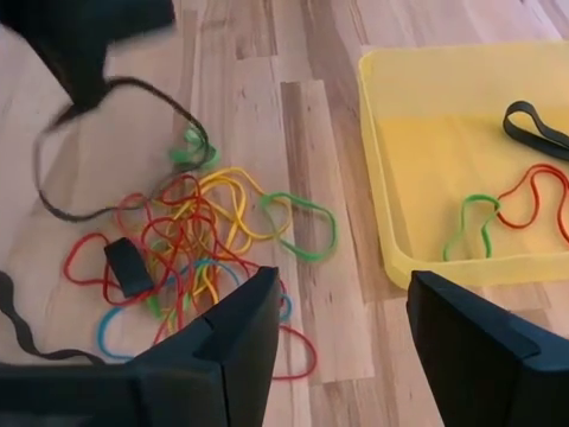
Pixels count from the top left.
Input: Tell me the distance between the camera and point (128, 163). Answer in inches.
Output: 13.5 in
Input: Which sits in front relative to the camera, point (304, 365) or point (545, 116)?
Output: Point (304, 365)
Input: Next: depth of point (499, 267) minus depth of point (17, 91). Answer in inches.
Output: -6.8 in
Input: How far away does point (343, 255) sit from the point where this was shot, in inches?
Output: 11.2 in
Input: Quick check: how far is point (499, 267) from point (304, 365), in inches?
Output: 5.5 in
